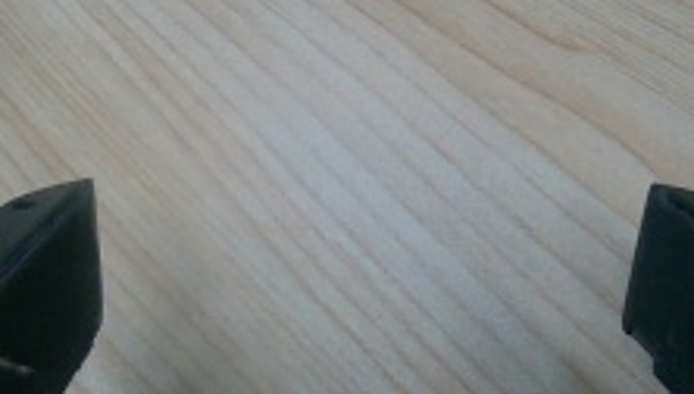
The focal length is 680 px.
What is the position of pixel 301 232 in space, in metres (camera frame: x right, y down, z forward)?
(-0.009, 0.007, 0.130)

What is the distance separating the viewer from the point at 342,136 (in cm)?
14.3

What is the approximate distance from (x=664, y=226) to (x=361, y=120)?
0.231ft

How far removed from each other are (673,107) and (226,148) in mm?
94

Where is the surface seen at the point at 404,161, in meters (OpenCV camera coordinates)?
(0.011, -0.007, 0.139)

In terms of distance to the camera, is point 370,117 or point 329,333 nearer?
point 329,333

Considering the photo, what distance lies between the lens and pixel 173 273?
0.125 meters

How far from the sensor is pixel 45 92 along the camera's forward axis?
0.152 metres

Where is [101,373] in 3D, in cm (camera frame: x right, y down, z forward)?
(-4.2, 3.0, 11.4)

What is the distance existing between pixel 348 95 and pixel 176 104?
38mm

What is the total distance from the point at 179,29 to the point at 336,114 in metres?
0.048

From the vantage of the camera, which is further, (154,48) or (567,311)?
(154,48)

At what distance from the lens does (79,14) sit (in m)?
0.167

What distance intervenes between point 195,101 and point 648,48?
10.2 cm

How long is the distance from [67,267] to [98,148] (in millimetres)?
74

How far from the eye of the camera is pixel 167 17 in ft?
0.544

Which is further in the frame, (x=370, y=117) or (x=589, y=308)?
(x=370, y=117)

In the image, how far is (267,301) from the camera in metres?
0.122

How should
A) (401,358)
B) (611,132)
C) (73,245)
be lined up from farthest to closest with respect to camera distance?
(611,132), (401,358), (73,245)

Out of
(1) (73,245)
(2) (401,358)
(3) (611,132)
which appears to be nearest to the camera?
(1) (73,245)

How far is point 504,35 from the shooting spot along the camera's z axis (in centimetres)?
15.9

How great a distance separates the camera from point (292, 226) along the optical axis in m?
0.131

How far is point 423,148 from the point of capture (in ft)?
0.463
